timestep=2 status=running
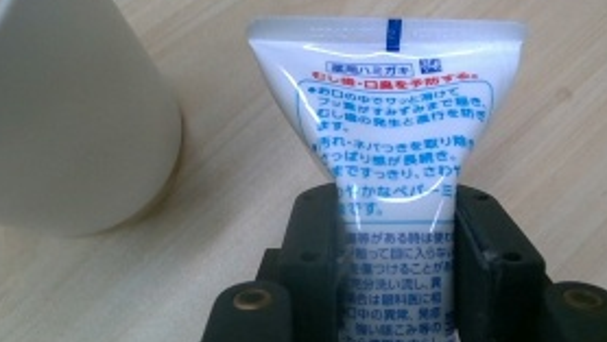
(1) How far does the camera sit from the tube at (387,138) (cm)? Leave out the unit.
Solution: 9.2
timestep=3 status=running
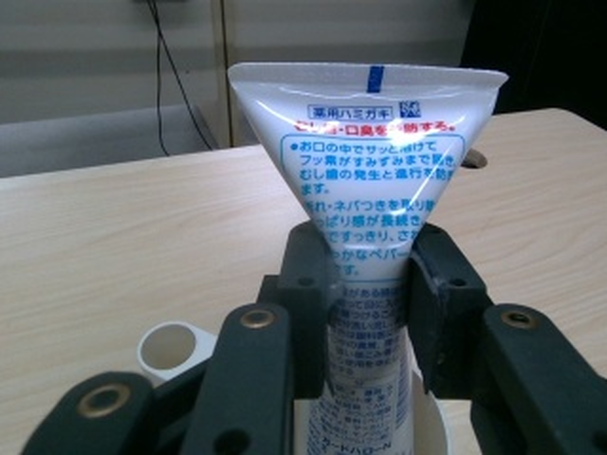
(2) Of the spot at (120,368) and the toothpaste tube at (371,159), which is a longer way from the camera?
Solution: spot at (120,368)
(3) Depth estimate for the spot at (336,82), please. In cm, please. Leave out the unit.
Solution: 8.6
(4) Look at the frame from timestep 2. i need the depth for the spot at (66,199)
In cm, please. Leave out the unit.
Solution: 12.4
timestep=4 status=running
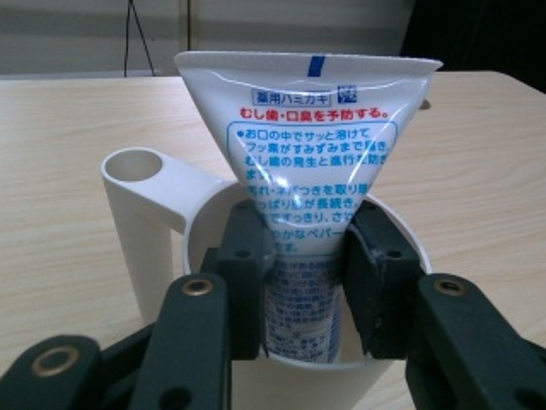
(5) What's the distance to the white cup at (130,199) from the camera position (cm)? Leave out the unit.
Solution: 12.6
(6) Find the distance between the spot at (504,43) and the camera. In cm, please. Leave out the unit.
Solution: 121.7
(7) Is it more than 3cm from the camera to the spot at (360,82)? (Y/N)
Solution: Y
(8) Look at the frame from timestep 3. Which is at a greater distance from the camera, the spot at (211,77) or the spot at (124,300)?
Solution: spot at (211,77)
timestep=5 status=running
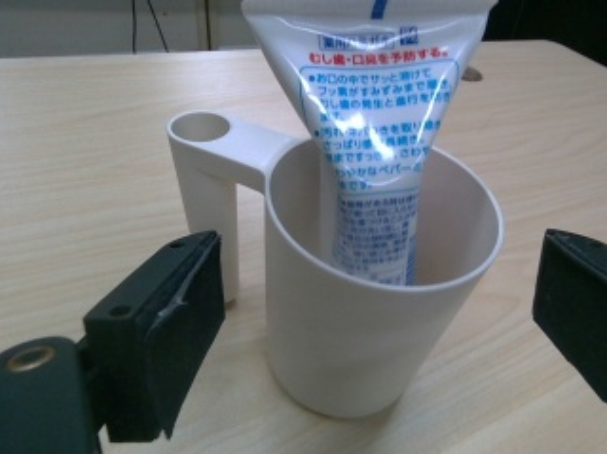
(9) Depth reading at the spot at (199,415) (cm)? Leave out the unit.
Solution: 17.1
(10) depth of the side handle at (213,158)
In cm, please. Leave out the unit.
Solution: 13.8
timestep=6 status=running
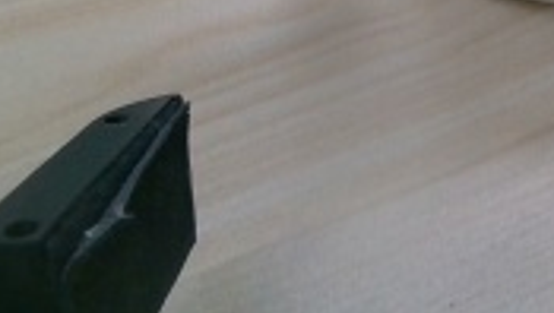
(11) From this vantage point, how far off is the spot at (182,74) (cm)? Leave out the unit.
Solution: 15.0
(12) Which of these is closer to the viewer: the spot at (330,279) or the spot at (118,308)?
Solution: spot at (118,308)
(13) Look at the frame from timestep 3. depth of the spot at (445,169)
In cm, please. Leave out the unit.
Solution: 8.5
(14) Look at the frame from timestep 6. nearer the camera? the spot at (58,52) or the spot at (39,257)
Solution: spot at (39,257)
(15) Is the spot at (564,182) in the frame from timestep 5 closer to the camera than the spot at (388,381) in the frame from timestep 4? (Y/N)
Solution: N
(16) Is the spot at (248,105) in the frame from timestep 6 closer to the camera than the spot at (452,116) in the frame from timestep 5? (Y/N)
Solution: Y
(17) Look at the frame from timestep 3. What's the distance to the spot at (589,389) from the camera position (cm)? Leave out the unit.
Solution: 5.2
